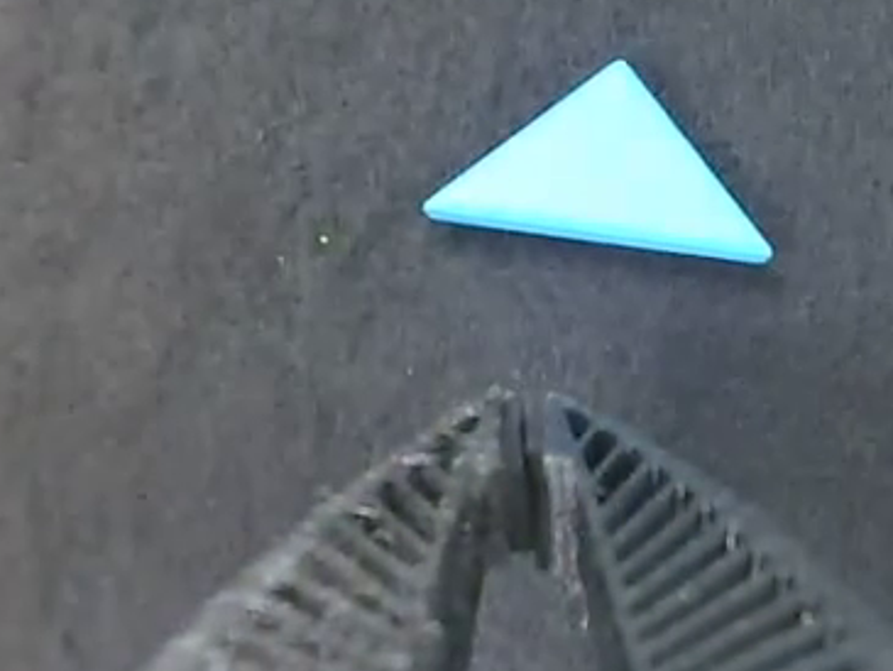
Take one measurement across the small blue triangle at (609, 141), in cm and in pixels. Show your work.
Actual span ≈ 2.5 cm
Edges: (596, 242), (620, 63)
Span in pixels = √((620 - 596)² + (242 - 63)²) = 181 px
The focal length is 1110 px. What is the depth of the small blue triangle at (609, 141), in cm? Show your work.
Depth = focal length · actual span / span in pixels = 1110 · 2.5 / 181 = 15.3 cm
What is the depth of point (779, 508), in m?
0.156
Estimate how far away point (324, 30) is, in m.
0.159
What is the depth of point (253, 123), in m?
0.157
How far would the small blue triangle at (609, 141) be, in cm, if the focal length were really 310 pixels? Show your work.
Depth = focal length · actual span / span in pixels = 310 · 2.5 / 181 = 4.3 cm
